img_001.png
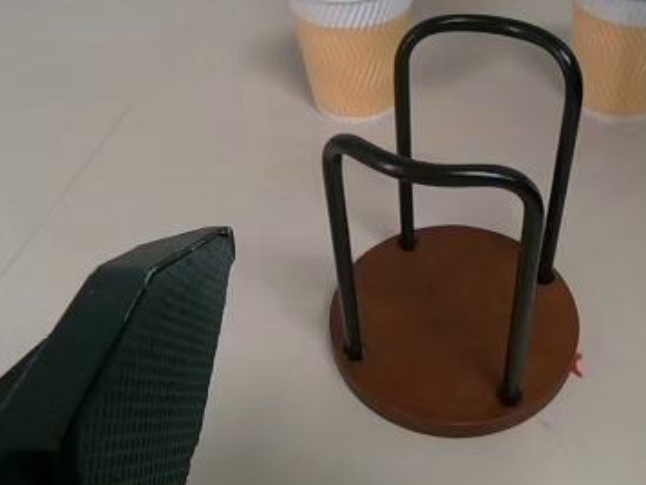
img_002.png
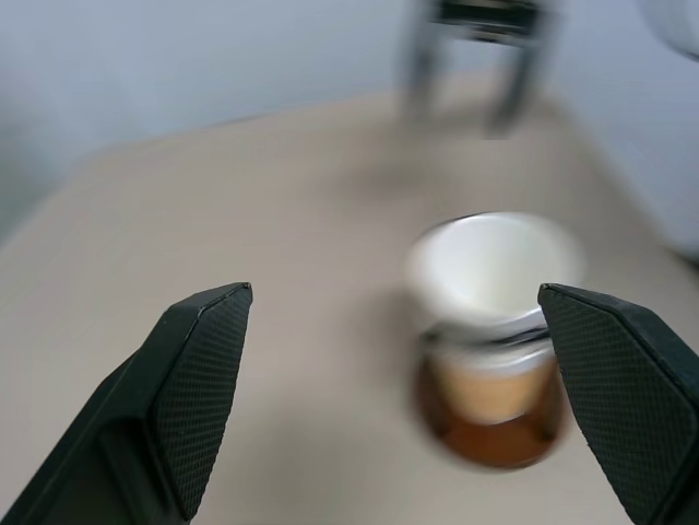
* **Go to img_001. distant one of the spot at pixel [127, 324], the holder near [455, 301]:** The holder near [455, 301].
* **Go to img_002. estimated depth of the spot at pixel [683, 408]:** 60 millimetres.
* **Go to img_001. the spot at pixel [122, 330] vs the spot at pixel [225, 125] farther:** The spot at pixel [225, 125].
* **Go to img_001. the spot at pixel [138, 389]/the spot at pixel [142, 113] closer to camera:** The spot at pixel [138, 389].
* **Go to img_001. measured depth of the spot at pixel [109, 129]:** 433 millimetres.
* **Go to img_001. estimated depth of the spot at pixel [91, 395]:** 66 millimetres.
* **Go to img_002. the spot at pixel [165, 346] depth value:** 67 millimetres.
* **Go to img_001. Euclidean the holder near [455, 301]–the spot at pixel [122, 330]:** 243 millimetres.
